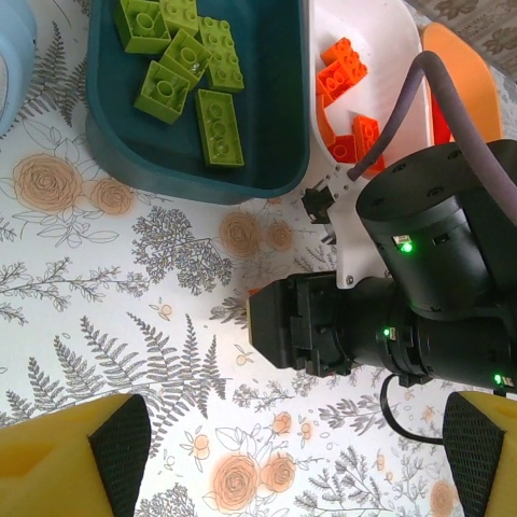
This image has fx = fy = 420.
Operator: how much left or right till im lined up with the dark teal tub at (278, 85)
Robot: 11 mm to the left, more or less.
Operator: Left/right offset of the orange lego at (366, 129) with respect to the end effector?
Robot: 83 mm to the right to line up with the orange lego at (366, 129).
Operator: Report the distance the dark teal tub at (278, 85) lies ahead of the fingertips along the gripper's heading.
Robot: 323 mm ahead.
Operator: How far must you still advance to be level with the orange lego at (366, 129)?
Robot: Roughly 409 mm ahead of the tips.
